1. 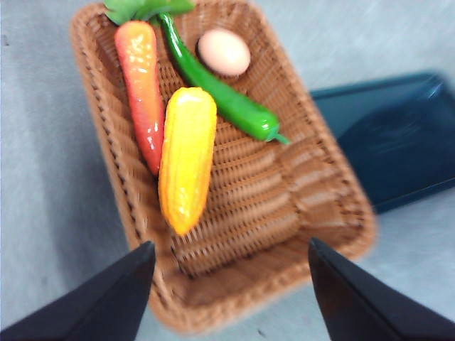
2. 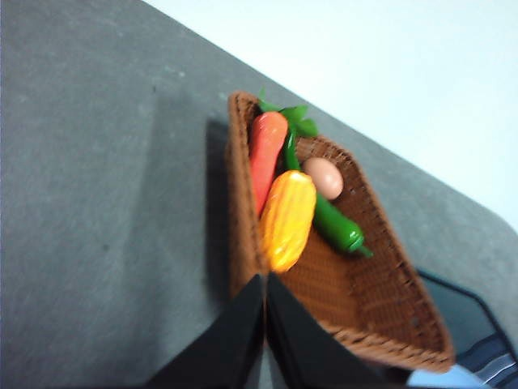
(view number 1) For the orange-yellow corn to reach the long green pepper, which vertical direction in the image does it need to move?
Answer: Up
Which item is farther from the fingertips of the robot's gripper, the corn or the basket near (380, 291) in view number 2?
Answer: The basket
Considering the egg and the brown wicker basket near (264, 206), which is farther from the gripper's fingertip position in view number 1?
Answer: The egg
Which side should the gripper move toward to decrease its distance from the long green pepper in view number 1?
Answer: Left
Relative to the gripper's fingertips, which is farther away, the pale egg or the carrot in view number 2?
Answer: The pale egg
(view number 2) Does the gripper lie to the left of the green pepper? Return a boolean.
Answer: True
